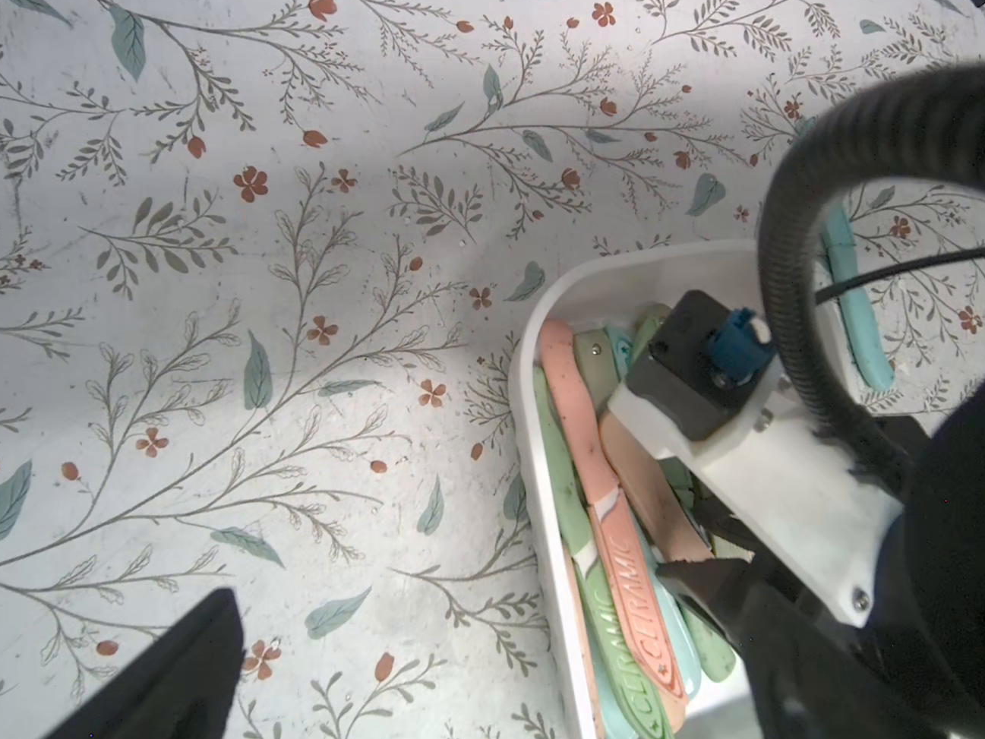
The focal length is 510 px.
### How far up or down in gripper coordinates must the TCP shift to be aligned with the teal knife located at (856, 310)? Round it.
Down 0.05 m.

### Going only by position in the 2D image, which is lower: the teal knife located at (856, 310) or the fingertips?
The fingertips.

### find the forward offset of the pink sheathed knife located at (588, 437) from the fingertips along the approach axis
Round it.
About 0.14 m.

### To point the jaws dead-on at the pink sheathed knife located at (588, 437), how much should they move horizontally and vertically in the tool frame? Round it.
Right 0.05 m and down 0.07 m.

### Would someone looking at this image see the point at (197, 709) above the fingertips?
No.

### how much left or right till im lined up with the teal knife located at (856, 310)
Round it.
Right 0.23 m.

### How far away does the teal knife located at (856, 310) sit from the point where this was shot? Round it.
About 0.32 m.

